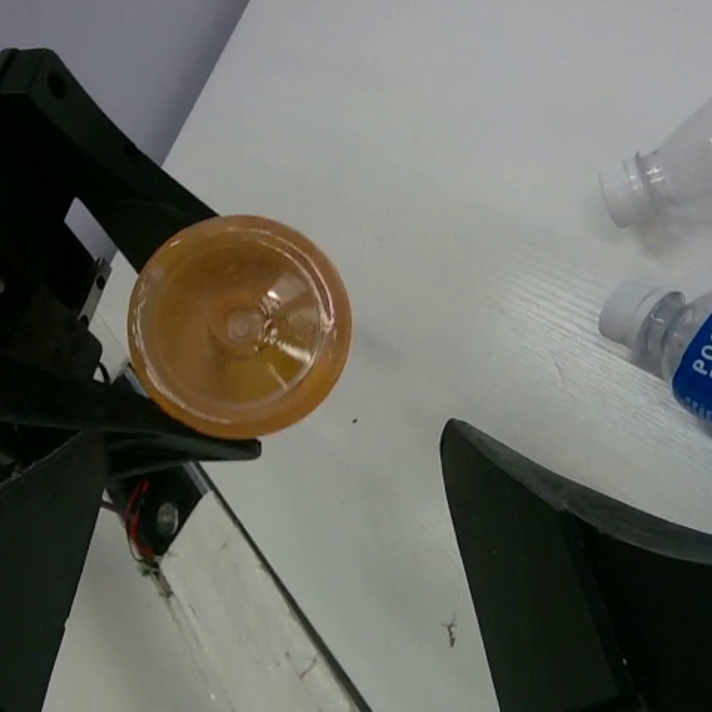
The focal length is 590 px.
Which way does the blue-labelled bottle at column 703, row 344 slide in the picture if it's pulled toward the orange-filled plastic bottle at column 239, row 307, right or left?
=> left
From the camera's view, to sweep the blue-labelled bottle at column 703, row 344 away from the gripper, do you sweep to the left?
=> no
